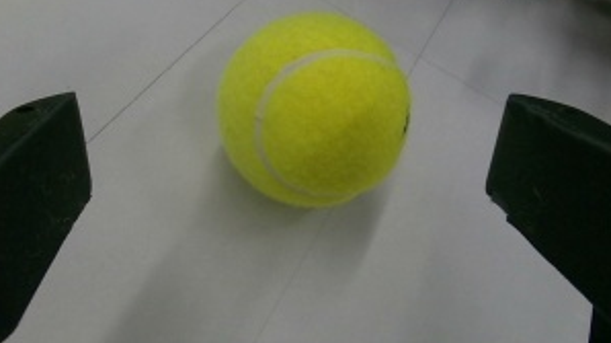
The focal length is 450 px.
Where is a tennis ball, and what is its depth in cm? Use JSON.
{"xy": [312, 87], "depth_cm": 12.8}
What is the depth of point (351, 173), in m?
0.136
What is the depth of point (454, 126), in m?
0.217
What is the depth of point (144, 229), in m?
0.157
